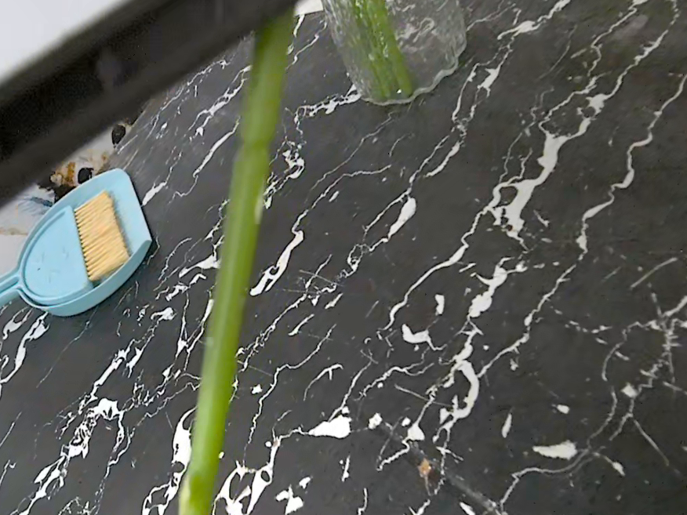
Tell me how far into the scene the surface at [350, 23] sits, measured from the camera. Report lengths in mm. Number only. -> 380
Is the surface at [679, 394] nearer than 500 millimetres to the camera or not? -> Yes
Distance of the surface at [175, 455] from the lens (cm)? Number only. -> 30.5
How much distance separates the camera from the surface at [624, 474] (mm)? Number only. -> 232
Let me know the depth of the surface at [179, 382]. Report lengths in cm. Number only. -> 33.7
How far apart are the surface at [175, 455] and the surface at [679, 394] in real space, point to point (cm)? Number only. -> 24.9
